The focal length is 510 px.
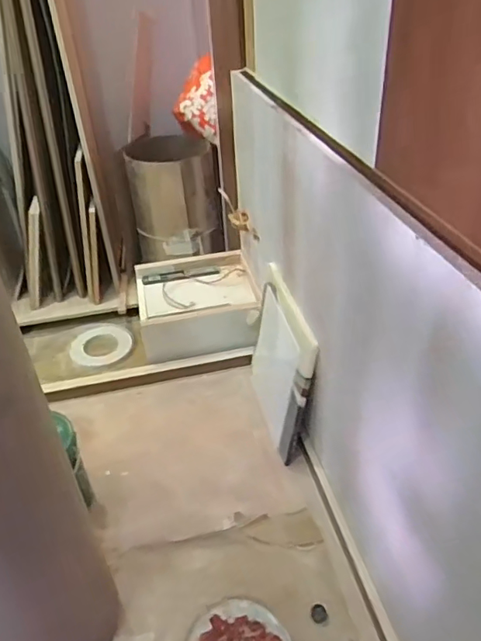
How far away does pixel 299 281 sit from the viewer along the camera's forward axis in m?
1.074

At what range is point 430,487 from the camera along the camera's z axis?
2.062 feet

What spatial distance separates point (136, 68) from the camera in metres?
2.234

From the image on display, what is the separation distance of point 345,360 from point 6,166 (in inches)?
71.48

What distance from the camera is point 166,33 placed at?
2.216 metres

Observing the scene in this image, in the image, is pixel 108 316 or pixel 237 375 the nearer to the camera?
pixel 237 375

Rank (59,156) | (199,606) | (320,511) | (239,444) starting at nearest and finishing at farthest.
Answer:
(199,606)
(320,511)
(239,444)
(59,156)

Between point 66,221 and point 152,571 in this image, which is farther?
point 66,221

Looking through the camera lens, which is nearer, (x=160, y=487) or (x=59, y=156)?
(x=160, y=487)

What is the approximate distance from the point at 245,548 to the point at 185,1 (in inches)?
84.84

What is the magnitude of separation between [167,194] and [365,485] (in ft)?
5.219

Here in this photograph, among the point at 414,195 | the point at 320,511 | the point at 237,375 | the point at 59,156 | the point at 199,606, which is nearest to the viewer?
the point at 414,195

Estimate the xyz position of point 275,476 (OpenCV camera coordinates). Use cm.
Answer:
(8.2, 36.3, 119.1)

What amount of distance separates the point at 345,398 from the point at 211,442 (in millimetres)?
503

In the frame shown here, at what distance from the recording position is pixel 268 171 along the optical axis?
4.006ft

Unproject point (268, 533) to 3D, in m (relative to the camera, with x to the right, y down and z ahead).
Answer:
(0.057, 0.444, 1.062)

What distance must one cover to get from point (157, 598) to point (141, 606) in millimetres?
31

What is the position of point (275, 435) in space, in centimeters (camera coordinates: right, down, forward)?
(8.8, 29.5, 130.4)

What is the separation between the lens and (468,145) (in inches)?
19.00

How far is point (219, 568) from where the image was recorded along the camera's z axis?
999 millimetres

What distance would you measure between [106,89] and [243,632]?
2.277 m

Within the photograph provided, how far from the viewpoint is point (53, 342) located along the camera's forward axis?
7.536 ft

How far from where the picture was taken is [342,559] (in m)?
1.021
